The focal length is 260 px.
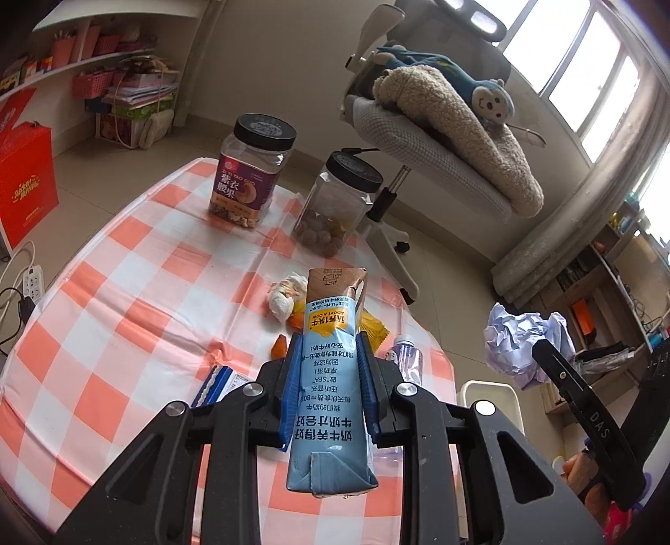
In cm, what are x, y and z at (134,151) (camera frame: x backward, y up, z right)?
(-79.1, 55.6, -86.3)

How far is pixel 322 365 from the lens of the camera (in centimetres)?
10.2

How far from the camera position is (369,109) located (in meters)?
0.418

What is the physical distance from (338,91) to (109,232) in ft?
3.482

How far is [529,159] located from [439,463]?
1552mm

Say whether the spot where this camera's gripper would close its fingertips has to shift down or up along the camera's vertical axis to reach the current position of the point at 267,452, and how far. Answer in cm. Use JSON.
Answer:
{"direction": "down", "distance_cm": 14.5}

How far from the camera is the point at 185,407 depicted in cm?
6.4

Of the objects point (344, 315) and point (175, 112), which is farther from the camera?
point (175, 112)

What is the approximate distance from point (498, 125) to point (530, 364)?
62.1cm

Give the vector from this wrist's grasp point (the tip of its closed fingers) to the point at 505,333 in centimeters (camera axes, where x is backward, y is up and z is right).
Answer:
(-4.6, -1.2, 14.7)

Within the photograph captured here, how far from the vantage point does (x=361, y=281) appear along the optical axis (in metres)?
0.138

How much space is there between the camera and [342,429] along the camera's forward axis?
8.3 centimetres

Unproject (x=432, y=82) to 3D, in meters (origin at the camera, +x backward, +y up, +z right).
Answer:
(-0.355, 0.368, 0.194)

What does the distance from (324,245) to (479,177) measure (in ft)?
1.216

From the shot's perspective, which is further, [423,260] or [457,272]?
[457,272]

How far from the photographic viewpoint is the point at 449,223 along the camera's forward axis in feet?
4.382

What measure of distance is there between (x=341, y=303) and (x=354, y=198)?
28.0 cm

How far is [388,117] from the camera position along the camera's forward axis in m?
0.399

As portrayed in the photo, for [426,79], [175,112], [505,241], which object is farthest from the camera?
[505,241]

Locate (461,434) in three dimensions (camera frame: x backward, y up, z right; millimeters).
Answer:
(-62, -49, 41)

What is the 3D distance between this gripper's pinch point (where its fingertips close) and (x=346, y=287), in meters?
0.031

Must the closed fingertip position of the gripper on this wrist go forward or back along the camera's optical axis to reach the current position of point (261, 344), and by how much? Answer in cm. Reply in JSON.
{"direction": "forward", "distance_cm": 16.6}

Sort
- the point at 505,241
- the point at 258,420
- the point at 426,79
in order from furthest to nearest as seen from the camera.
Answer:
the point at 505,241 → the point at 426,79 → the point at 258,420

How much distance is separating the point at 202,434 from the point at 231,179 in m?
0.358

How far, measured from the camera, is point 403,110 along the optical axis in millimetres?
413

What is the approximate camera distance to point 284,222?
0.457 metres

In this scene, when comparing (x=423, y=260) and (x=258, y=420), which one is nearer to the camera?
(x=258, y=420)
